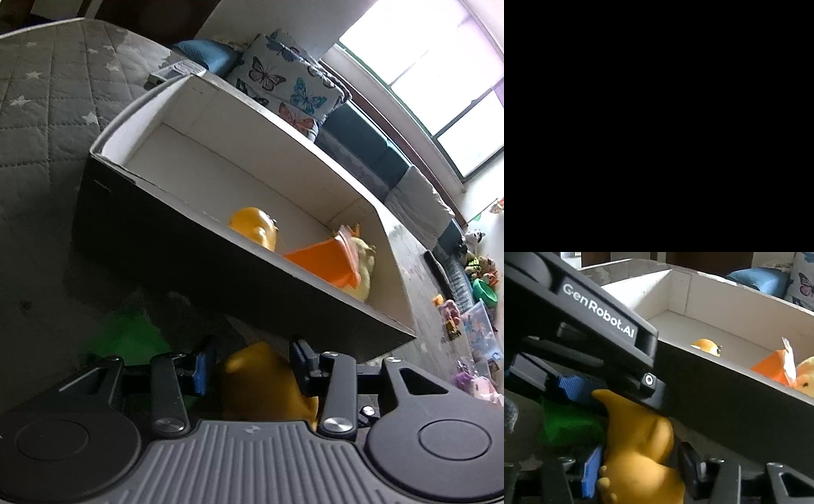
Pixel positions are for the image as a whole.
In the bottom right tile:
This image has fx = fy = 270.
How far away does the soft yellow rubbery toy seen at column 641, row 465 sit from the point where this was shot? 11.9 centimeters.
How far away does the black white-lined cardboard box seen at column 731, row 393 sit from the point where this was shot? 17.5 centimeters.
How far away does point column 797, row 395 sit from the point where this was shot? 15.0 centimeters.
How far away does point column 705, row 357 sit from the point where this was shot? 17.5 centimeters.
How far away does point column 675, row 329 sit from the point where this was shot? 36.0 centimeters.
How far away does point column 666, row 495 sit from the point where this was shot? 11.3 centimeters.
